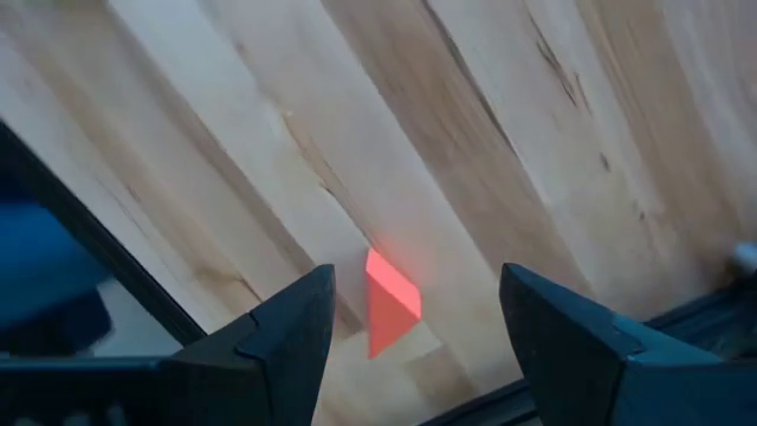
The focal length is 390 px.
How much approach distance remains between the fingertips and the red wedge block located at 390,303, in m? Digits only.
0.084
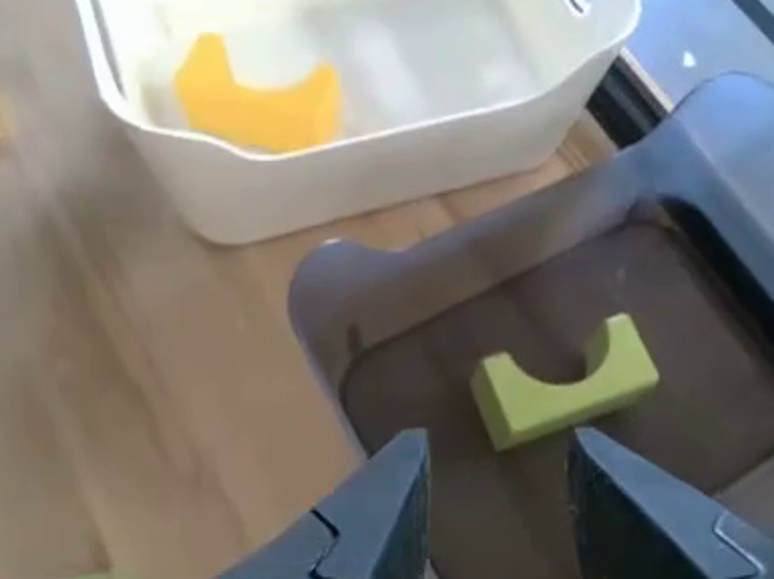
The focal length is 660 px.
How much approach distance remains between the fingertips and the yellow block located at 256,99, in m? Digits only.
0.194
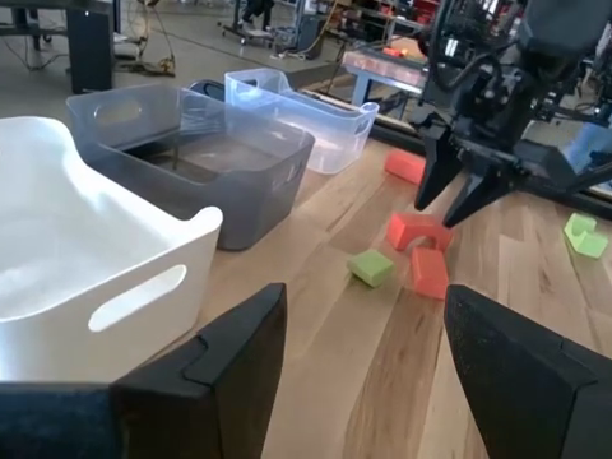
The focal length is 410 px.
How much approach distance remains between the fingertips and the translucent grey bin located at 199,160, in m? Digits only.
0.402
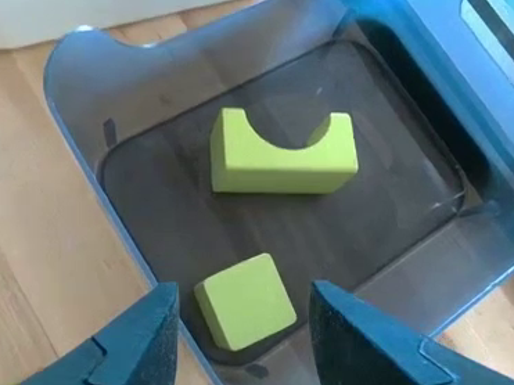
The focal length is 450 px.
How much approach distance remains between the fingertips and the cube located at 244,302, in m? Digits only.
0.060
